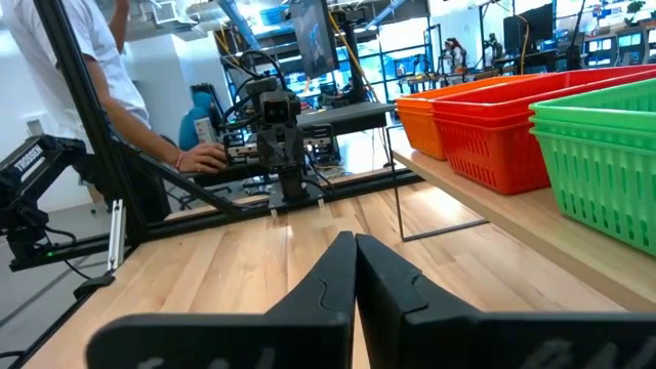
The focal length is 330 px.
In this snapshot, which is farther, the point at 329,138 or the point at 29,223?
the point at 29,223

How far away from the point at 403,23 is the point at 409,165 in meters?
4.506

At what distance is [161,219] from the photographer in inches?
31.56

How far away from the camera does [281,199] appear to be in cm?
76.4

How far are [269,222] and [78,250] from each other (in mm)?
438

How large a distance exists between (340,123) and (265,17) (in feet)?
12.808

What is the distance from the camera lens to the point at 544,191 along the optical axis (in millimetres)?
252

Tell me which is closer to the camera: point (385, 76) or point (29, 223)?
point (29, 223)

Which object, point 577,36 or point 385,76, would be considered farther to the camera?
point 385,76

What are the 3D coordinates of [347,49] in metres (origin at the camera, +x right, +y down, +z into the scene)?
(0.092, -0.539, 1.303)

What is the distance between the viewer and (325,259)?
8.3cm

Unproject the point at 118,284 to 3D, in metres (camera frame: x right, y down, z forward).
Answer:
(-0.356, 0.170, 0.564)

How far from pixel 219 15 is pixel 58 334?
4843mm

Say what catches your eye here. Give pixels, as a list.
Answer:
- person [97, 71]

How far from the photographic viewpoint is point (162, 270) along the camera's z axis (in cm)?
58.7

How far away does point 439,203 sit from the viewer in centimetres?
64.3

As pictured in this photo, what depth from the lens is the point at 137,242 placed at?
73.3cm

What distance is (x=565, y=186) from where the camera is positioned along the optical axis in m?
0.192
